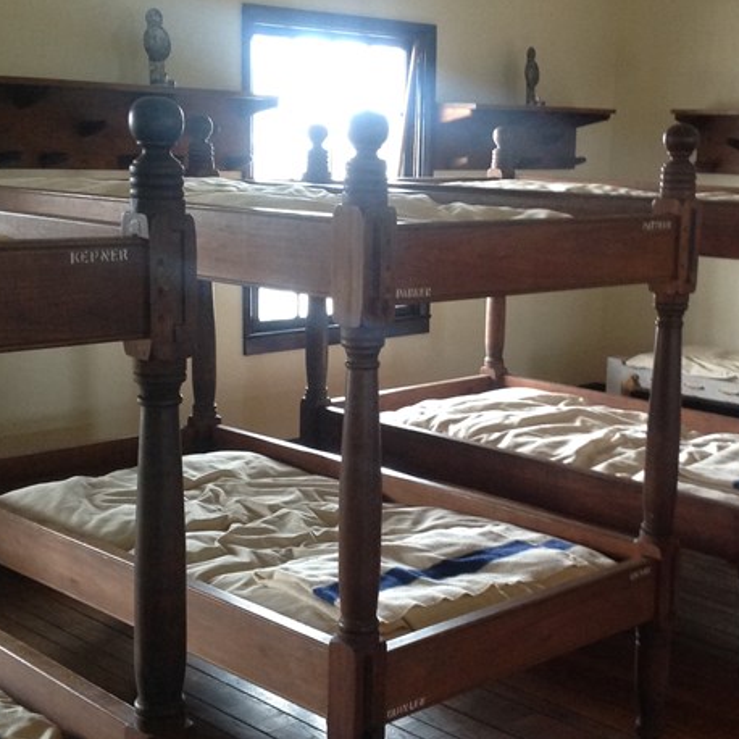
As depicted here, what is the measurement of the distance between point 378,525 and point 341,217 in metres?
0.51

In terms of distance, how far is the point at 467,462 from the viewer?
3.55 metres

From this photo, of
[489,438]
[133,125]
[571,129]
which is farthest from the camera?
[571,129]

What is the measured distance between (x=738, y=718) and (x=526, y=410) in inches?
53.7

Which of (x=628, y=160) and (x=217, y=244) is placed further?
(x=628, y=160)

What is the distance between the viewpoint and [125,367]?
14.2 ft

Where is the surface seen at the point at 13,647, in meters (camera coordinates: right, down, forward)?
(-0.56, 0.44, 2.05)

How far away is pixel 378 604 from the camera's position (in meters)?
2.26

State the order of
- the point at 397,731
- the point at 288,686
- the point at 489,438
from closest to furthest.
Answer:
1. the point at 288,686
2. the point at 397,731
3. the point at 489,438

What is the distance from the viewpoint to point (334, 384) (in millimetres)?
5023

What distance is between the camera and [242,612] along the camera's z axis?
2304 millimetres

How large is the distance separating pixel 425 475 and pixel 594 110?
2.50 m

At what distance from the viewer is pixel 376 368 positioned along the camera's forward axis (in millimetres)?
2111

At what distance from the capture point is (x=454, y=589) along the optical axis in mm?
2401

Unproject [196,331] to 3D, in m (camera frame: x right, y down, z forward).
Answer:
(-0.23, -0.05, 1.74)

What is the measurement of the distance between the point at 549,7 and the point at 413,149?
3.31ft

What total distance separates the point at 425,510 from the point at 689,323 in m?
3.28

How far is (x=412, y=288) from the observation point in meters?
2.12

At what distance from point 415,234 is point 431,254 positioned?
0.15 ft

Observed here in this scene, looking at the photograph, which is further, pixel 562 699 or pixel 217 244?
pixel 562 699

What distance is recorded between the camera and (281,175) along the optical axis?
483 cm

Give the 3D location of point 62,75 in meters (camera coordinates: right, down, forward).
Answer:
(-0.95, -0.91, 4.04)

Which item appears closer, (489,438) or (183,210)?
(183,210)
